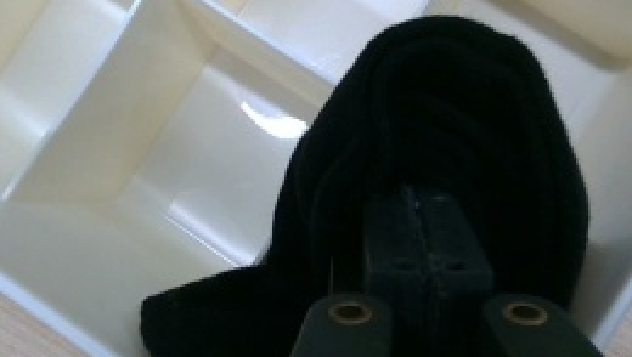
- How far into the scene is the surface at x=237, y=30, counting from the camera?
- 131 millimetres
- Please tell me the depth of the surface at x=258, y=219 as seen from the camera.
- 167 millimetres
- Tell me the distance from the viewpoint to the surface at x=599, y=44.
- 157 millimetres
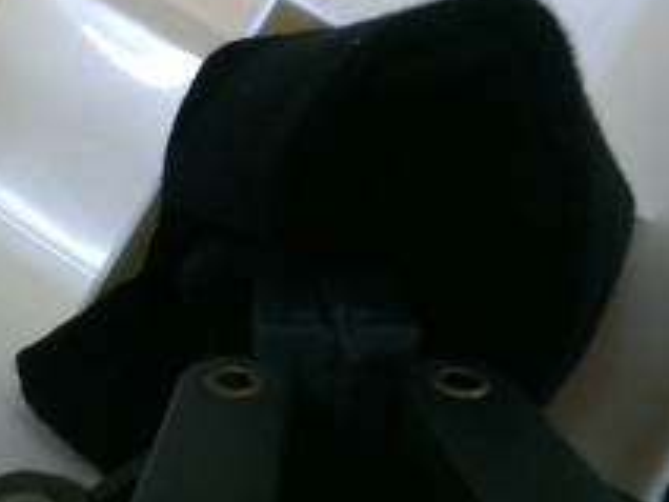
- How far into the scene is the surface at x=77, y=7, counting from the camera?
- 132 millimetres
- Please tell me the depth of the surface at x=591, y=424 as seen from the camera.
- 83 millimetres
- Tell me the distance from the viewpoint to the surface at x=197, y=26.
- 134 millimetres
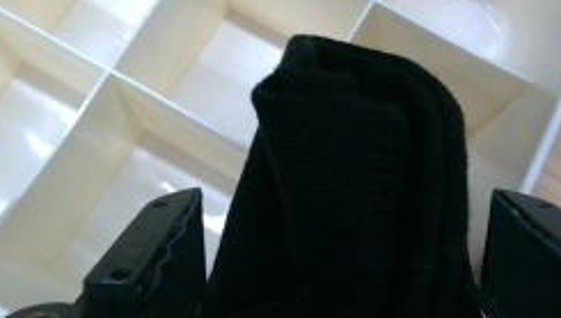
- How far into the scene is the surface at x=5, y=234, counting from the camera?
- 142 millimetres
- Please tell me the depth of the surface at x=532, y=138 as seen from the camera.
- 126 millimetres
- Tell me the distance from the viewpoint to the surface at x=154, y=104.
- 157 millimetres
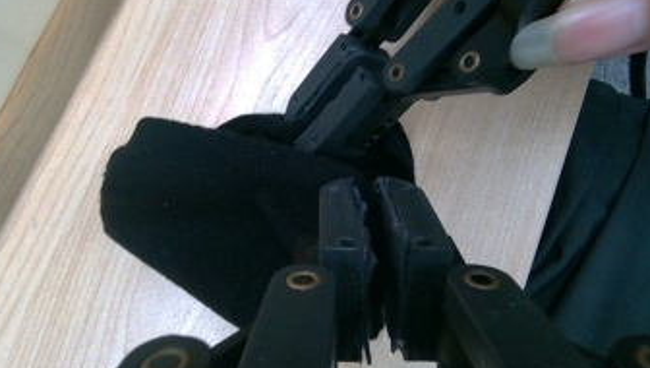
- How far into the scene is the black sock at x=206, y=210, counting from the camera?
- 101 millimetres
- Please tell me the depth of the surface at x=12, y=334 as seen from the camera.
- 157 millimetres
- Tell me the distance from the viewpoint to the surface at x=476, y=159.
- 174 millimetres
